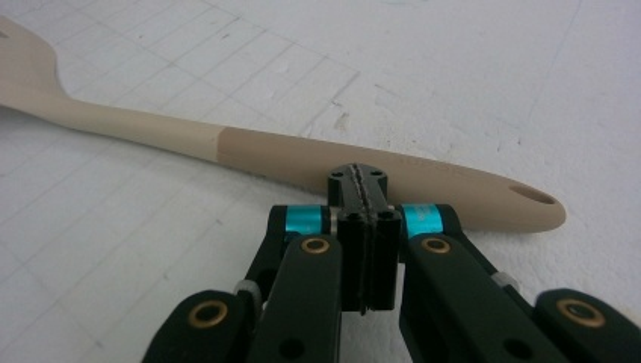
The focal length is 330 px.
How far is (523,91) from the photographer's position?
0.500 feet

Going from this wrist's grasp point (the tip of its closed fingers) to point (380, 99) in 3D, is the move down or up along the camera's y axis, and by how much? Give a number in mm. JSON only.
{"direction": "up", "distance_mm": 44}

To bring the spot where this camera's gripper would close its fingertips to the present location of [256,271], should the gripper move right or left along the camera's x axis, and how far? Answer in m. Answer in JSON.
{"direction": "left", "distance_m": 0.022}

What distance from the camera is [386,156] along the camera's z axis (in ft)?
0.33

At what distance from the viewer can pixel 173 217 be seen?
0.381 ft

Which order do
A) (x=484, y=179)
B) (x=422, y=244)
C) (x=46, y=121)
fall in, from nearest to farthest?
(x=422, y=244) < (x=484, y=179) < (x=46, y=121)

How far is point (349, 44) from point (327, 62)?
1.9cm

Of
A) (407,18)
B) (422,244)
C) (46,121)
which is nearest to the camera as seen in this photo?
(422,244)

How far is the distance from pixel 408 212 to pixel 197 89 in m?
0.12

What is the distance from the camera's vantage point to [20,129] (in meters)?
0.14

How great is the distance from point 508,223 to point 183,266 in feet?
0.33

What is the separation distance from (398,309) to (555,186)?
82 mm

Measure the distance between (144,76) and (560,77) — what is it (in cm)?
20.0

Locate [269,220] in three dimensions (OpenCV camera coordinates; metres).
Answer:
(-0.012, 0.009, 0.078)

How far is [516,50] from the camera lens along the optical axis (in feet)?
0.55

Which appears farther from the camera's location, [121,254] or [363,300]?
[121,254]

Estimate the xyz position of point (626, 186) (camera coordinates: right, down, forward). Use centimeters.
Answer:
(11.7, 0.2, 12.5)

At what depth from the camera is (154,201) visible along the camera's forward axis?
0.12 meters

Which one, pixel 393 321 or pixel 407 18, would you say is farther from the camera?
pixel 407 18

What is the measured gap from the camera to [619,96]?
0.15 metres

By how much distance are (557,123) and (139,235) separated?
0.17 m

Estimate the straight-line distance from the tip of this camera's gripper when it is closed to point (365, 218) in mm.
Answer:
40

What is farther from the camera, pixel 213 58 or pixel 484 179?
pixel 213 58

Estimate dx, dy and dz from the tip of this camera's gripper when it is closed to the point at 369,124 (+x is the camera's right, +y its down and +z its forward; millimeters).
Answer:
(12, -30, 28)

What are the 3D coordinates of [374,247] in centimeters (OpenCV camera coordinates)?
(1.2, 1.5, 7.3)

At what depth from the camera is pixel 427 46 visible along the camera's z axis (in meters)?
0.17

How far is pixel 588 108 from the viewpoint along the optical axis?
147 millimetres
